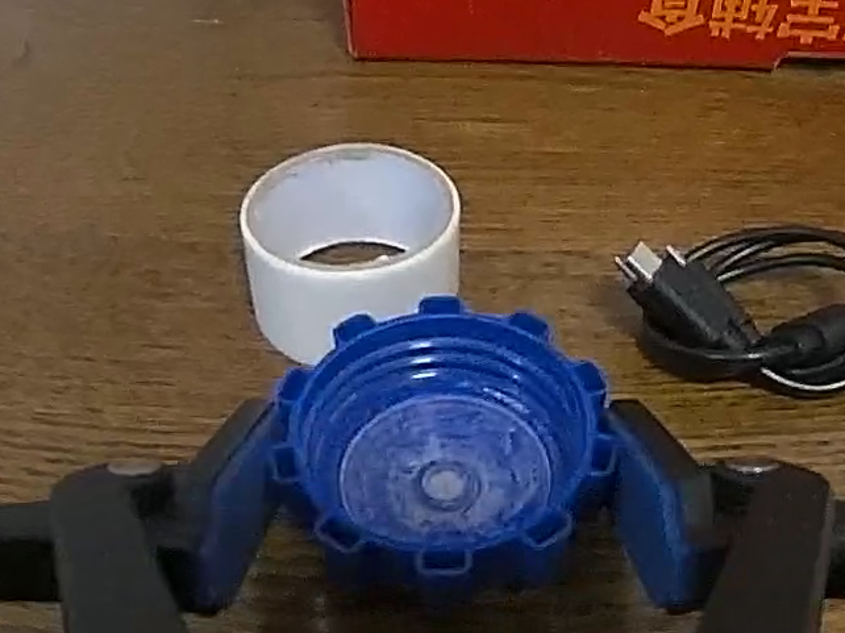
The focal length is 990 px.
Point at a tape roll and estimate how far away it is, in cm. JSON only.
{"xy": [382, 196], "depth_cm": 21.1}
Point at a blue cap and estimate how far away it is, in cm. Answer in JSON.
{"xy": [448, 445], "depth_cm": 14.8}
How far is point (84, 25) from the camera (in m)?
0.322
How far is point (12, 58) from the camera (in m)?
0.303
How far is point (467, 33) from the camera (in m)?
0.288
